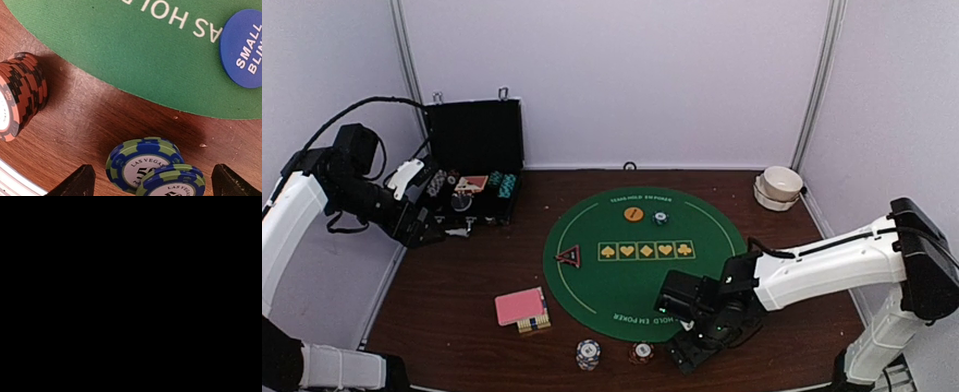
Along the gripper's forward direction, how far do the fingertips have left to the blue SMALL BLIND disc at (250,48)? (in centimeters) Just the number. 2.3
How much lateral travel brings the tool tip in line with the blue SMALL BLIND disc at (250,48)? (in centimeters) 5.7 right
